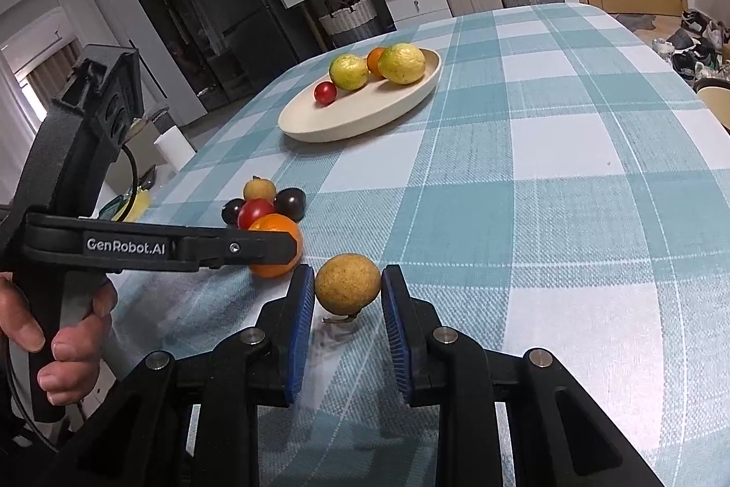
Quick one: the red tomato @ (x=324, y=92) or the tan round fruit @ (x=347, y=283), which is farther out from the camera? red tomato
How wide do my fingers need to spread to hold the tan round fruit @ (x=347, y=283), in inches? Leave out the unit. 1.0
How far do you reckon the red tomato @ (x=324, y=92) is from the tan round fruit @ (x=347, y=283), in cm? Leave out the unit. 31.7
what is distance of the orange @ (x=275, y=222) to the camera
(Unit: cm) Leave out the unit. 19.1
